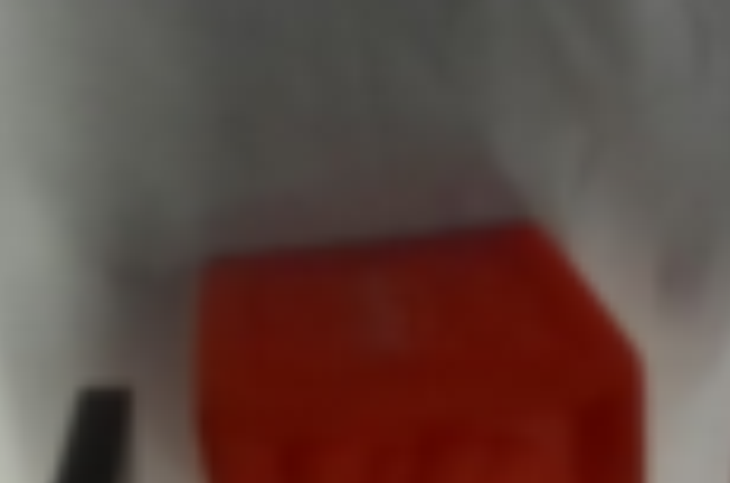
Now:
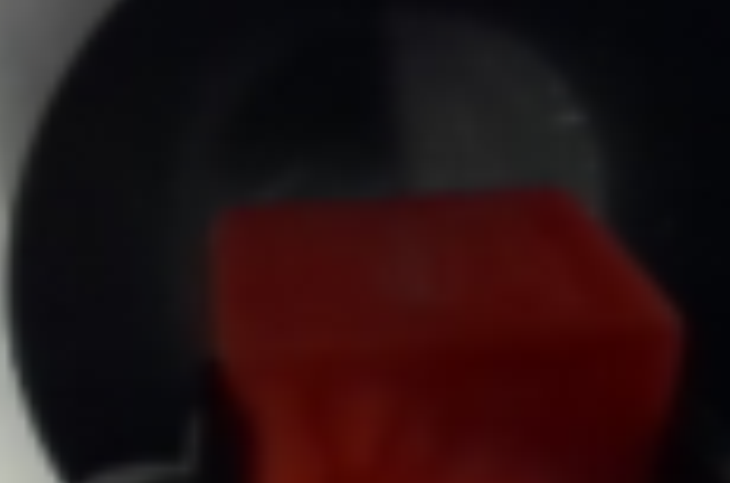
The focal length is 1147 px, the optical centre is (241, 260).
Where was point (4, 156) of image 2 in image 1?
out of view
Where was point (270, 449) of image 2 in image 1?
moved
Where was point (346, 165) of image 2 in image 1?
out of view
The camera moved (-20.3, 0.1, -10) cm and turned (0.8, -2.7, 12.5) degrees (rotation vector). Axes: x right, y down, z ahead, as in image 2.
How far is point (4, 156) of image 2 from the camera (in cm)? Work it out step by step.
In image 1: out of view, so can't triangulate
Estimated depth ≈ 27.6 cm
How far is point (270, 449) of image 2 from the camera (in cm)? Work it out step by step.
In image 1: it moved, so can't triangulate
Estimated depth ≈ 13.6 cm
